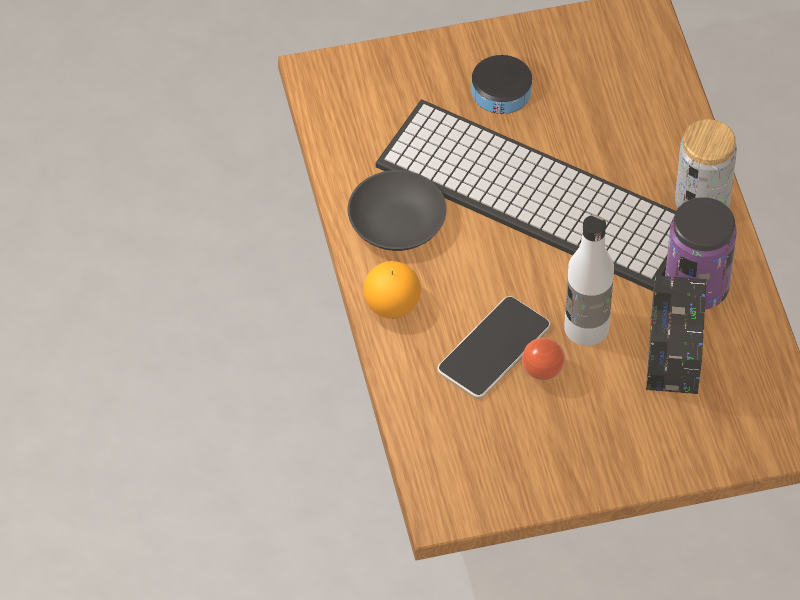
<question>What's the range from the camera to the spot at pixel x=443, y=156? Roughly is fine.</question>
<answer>Roughly 4.9 m.</answer>
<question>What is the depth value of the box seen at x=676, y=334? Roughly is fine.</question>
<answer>Roughly 4.7 m.</answer>
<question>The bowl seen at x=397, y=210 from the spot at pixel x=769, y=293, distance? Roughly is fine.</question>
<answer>Roughly 0.5 m.</answer>
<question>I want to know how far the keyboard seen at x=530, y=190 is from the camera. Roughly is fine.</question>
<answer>Roughly 4.9 m.</answer>
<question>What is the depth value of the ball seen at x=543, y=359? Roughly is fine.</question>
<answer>Roughly 4.7 m.</answer>
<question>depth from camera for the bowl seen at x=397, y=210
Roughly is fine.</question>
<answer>Roughly 4.9 m.</answer>
